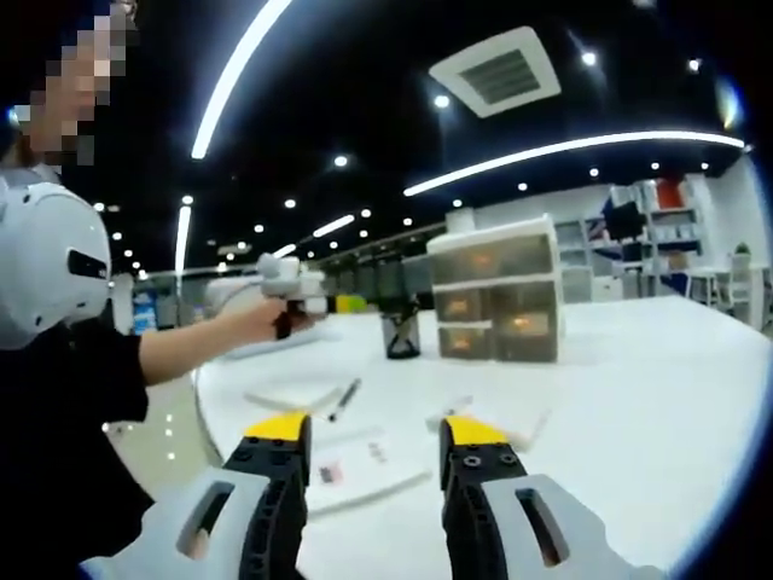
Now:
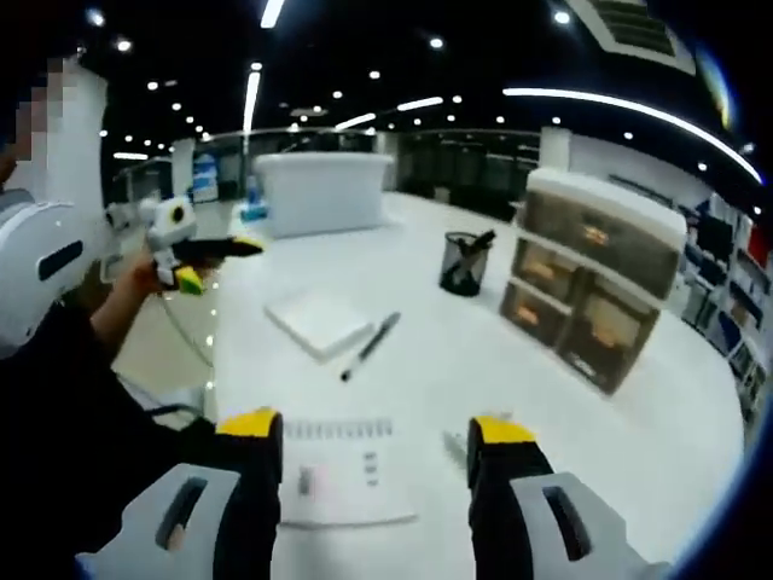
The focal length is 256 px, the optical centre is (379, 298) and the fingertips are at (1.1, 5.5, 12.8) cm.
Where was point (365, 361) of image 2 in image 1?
[344, 406]
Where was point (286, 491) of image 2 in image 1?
[313, 482]
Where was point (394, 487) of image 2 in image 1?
[402, 458]
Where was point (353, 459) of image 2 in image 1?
[361, 450]
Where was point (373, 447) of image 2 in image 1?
[374, 440]
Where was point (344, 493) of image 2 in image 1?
[361, 473]
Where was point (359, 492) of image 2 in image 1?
[373, 469]
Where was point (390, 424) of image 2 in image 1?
[382, 429]
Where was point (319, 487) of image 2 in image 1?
[338, 475]
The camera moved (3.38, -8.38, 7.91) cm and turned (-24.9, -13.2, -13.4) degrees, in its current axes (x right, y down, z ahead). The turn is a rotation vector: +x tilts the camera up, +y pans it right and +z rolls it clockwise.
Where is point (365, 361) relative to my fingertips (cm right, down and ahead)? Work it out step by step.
In image 1: (344, 406)
Lens distortion: too large to triangulate
Depth ~ 31.5 cm
Right of the camera = (x - centre x) * depth / focal length = (365 - 379) * 31.5 / 256 = -1.7 cm
Down from the camera = (y - centre y) * depth / focal length = (361 - 298) * 31.5 / 256 = 7.8 cm
Offset = (right, down, depth) - fingertips = (-1.7, 7.8, 31.5) - (1.1, 5.5, 12.8) = (-2.8, 2.3, 18.7) cm
Between the fingers? no
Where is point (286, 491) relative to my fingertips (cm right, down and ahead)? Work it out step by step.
In image 1: (313, 482)
Lens distortion: too large to triangulate
Depth ~ 13.7 cm
Right of the camera ~ -6.6 cm
Down from the camera ~ 13.9 cm
Offset = (right, down, depth) - fingertips = (-6.6, 13.9, 13.7) - (1.1, 5.5, 12.8) = (-7.7, 8.4, 0.9) cm
Between the fingers? no
